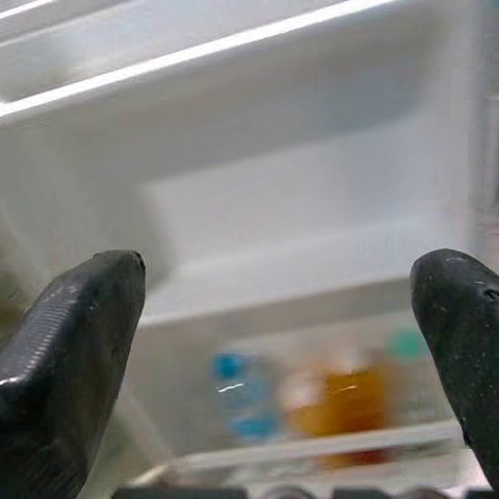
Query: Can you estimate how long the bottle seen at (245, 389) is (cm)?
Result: Best guess, 11.6 centimetres.
